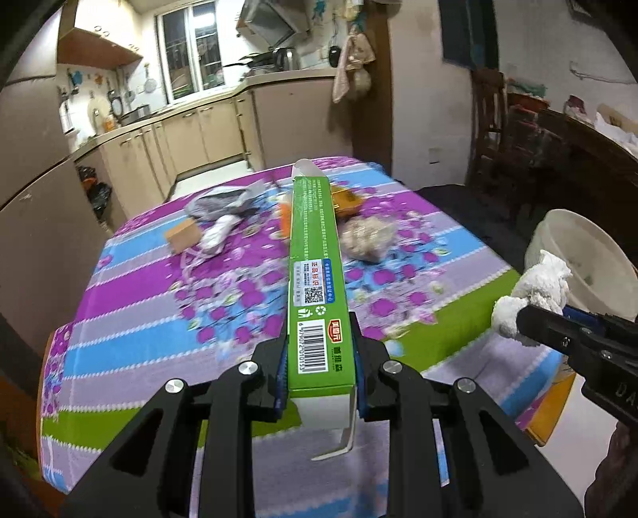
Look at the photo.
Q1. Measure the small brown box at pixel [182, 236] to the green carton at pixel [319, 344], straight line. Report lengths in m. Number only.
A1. 0.29

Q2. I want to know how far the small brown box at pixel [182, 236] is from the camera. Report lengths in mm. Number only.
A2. 297

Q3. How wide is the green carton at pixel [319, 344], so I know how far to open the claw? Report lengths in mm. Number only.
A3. 25

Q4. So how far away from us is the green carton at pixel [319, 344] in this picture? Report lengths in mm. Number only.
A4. 90

